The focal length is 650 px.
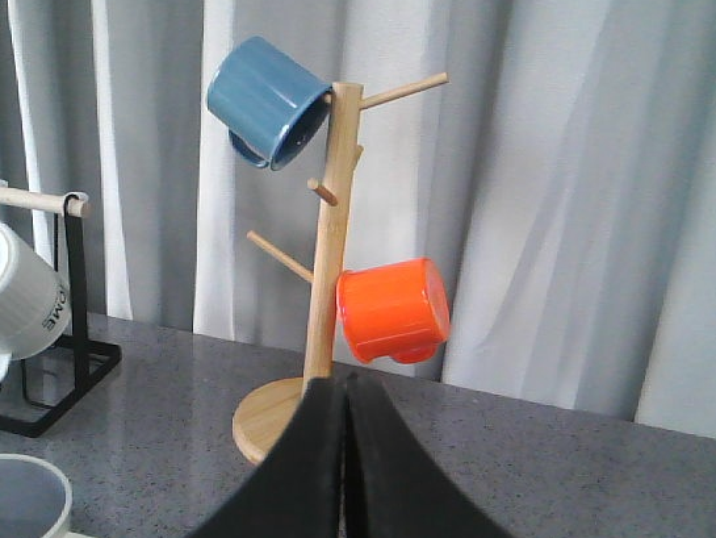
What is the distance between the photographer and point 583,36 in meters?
0.504

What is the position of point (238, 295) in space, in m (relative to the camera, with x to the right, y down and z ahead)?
(-0.126, 0.028, 0.676)

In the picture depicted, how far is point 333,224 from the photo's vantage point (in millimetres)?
481

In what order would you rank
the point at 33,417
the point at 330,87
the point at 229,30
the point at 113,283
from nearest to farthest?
1. the point at 330,87
2. the point at 33,417
3. the point at 229,30
4. the point at 113,283

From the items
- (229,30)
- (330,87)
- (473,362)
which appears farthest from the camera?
(473,362)

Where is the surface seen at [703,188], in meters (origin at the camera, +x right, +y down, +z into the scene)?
(0.285, -0.066, 0.545)

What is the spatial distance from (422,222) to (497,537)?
0.530 m

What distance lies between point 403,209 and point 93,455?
327mm

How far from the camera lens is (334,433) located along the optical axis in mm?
92

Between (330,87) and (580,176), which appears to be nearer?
(330,87)

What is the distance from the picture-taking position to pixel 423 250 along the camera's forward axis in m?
0.607

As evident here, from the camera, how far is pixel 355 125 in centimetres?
46.3

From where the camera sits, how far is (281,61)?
45.6 cm

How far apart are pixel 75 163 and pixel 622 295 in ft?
1.840

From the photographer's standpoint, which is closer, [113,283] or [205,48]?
[205,48]

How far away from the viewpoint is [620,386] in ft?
2.088

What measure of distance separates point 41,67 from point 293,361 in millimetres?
378

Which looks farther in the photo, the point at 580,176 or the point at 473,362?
the point at 473,362

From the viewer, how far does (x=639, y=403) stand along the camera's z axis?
62.8 centimetres

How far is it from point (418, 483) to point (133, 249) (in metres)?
0.649

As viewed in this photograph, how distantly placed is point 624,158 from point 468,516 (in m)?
0.532

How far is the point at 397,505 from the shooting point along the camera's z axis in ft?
0.241

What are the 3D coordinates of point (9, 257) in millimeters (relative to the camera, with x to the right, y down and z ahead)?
(-246, -8, 455)
